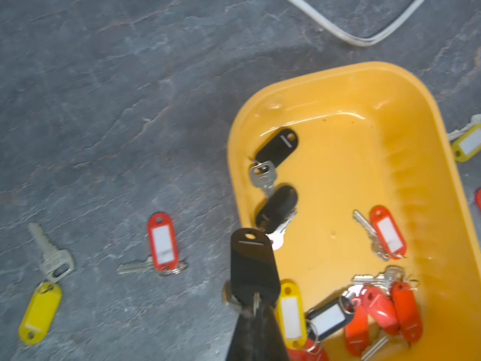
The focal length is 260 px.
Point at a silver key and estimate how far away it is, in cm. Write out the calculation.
Pixel: (57, 265)
Endpoints: (34, 222), (64, 276)
Apparent size = √((64 − 34)² + (276 − 222)²) = 62 px
True size ≈ 5.1 cm
Depth = focal length × true size ÷ apparent size = 260 × 5.1 ÷ 62 = 21.4 cm
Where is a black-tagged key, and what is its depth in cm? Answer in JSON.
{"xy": [281, 203], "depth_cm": 23.7}
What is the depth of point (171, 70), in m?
0.25
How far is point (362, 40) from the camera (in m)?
0.26
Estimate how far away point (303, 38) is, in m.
0.26
